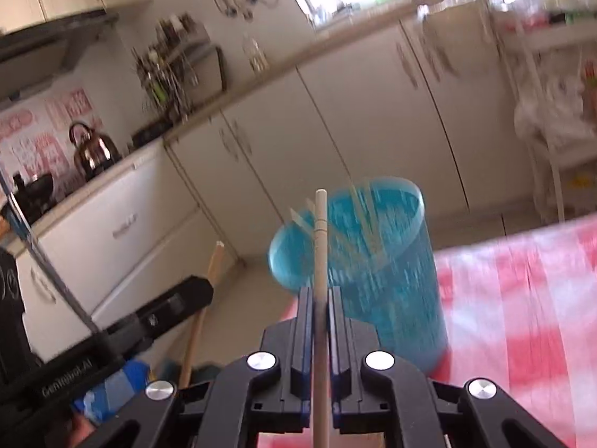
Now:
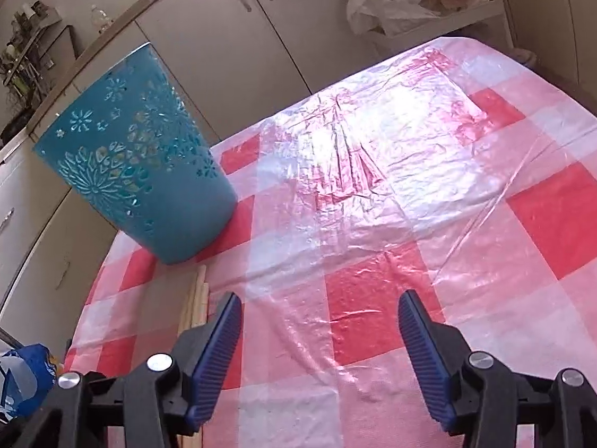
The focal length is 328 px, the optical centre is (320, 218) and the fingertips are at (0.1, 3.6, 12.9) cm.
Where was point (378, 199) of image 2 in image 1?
[557, 392]
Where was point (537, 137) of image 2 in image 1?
out of view
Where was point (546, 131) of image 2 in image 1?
out of view
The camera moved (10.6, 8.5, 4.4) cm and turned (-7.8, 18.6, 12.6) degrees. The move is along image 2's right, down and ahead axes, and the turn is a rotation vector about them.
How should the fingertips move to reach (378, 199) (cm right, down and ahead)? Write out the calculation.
In image 1: (557, 392)
Lens distortion: too large to triangulate
Depth by eye ≈ 20.4 cm
Right of the camera = (x - centre x) · depth / focal length = (378 - 320) · 20.4 / 328 = 3.6 cm
Down from the camera = (y - centre y) · depth / focal length = (199 - 218) · 20.4 / 328 = -1.2 cm
From the fingertips = (right, down, depth) - fingertips = (3.6, -1.2, 20.4) - (0.1, 3.6, 12.9) = (3.5, -4.8, 7.5) cm
Between the fingers? no
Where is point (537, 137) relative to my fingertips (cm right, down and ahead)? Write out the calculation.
In image 1: out of view, so can't triangulate
Depth by eye ≈ 17.0 cm
Right of the camera ≈ 13.8 cm
Down from the camera ≈ -5.1 cm
From the fingertips = (right, down, depth) - fingertips = (13.8, -5.1, 17.0) - (0.1, 3.6, 12.9) = (13.7, -8.7, 4.1) cm
Between the fingers? no
